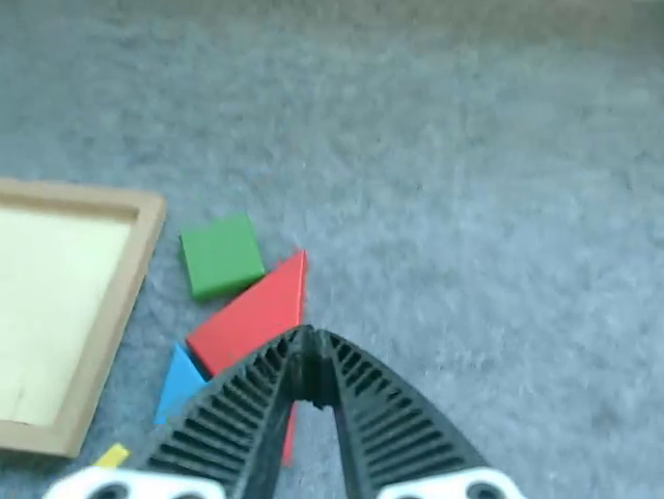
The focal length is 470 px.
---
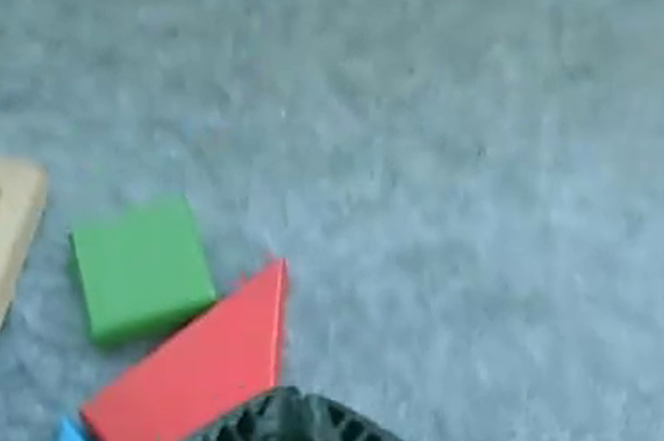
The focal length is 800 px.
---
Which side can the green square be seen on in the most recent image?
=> Left
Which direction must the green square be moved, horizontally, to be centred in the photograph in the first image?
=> Right
